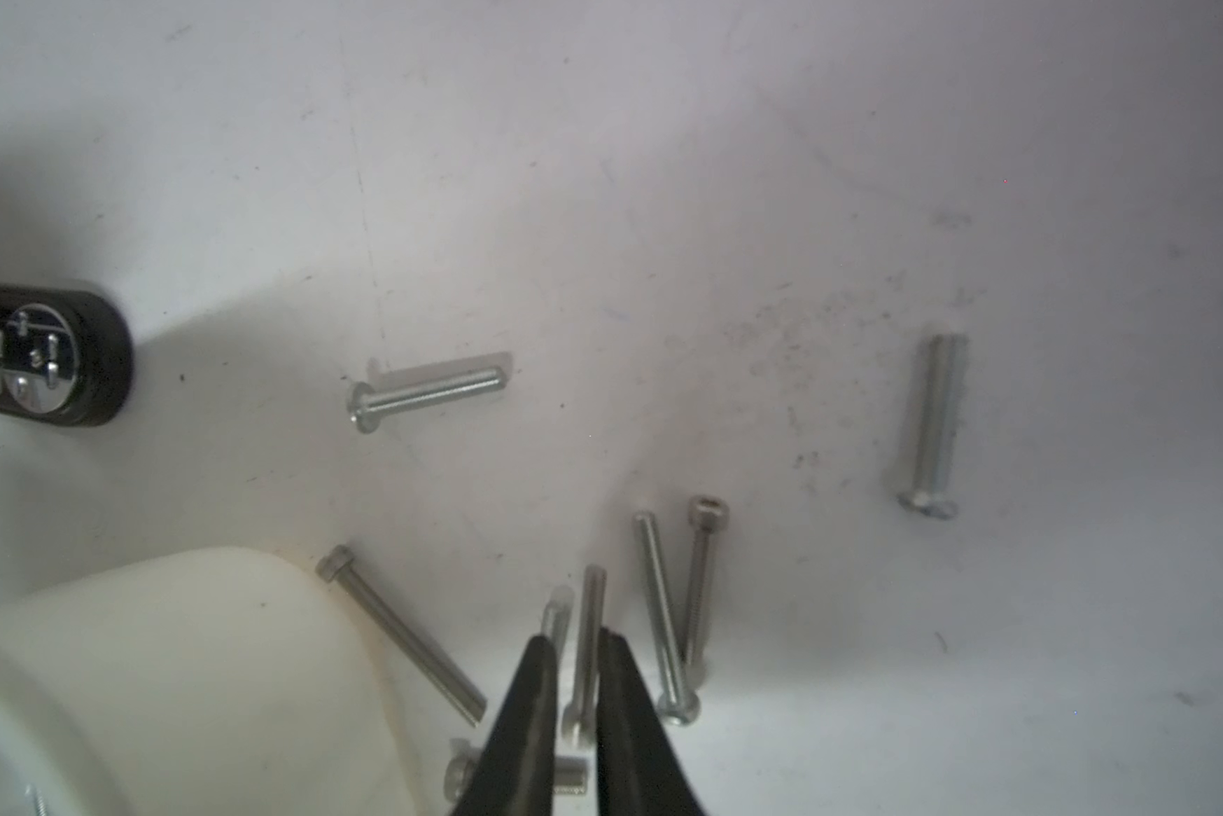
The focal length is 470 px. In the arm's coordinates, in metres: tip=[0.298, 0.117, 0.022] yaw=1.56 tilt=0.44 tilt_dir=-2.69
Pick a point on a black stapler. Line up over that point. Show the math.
Black stapler: at (36, 362)
Going straight down, the gripper lands at: (579, 620)
Gap right in the image ≈ -0.152 m
Gap up in the image ≈ 0.055 m
Image right, in the arm's axes = (cos(yaw), sin(yaw)) = (cos(1.56), sin(1.56)) = (0.011, 1.000)
Image up, in the arm's axes = (-sin(yaw), cos(yaw)) = (-1.000, 0.011)
Move = gap right · image right + gap up · image up = -0.152 · (0.011, 1.000) + 0.055 · (-1.000, 0.011) = (-0.057, -0.151) m
Goal = tip + move = (0.298, 0.117) + (-0.057, -0.151) = (0.241, -0.034) m
Length of the move = √((-0.057)² + (-0.151)²) = 0.161 m
Already lined up (within 0.02 m)? 0.161 ≥ 0.02, so no
